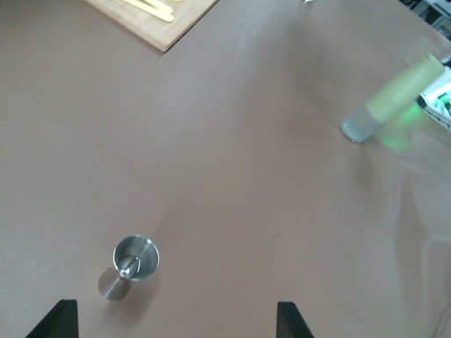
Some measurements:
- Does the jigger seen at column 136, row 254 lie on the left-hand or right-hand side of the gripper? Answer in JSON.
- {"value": "left"}
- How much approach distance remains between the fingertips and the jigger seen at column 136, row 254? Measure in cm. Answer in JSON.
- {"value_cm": 19}
